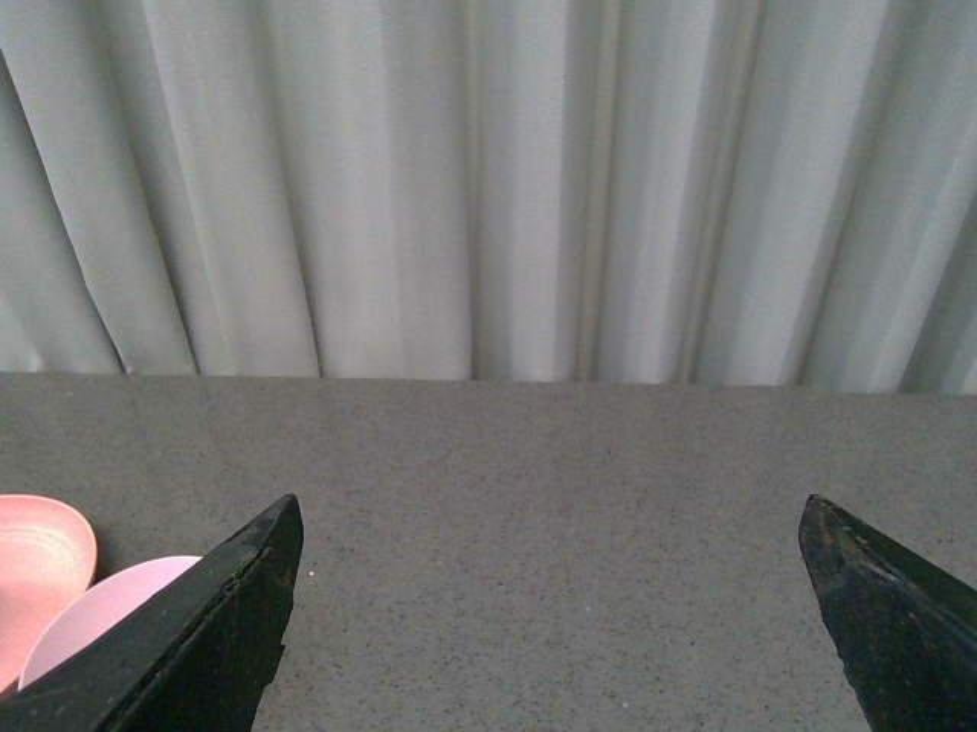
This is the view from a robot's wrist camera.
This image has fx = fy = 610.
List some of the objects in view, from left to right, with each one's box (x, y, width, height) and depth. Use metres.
pink bowl: [0, 494, 96, 204], 0.468 m
pink bowl: [18, 557, 180, 132], 0.386 m

